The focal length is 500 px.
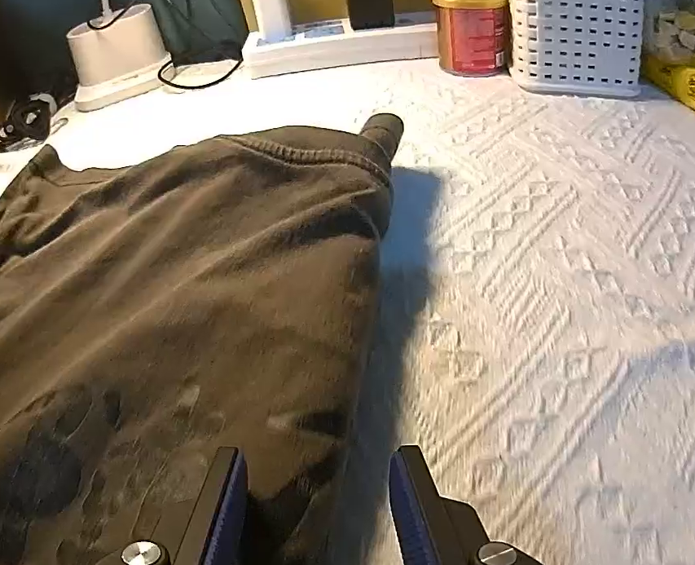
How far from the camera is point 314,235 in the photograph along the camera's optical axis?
18.6 centimetres

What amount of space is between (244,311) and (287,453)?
0.172ft

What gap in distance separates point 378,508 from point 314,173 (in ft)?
0.46

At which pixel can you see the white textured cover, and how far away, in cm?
(691, 326), 16.1 cm

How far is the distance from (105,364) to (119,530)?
0.06m

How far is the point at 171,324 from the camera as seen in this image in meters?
0.16

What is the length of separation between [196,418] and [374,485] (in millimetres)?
56

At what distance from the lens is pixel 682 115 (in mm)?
285

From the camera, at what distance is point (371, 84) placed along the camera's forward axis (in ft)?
1.17

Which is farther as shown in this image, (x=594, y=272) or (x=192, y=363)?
(x=594, y=272)

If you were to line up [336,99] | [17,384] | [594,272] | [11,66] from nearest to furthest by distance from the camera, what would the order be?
[17,384]
[594,272]
[336,99]
[11,66]

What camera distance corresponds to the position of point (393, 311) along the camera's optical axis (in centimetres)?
18.7

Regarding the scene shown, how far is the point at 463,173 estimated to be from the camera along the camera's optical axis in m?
0.25

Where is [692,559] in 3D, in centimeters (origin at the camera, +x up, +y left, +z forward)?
(-7.6, -10.1, 10.3)

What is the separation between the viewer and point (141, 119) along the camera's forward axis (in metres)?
0.37

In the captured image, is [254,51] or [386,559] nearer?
[386,559]

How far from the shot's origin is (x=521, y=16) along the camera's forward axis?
30.4 cm

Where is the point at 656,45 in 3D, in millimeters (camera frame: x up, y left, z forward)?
(181, -230, 293)
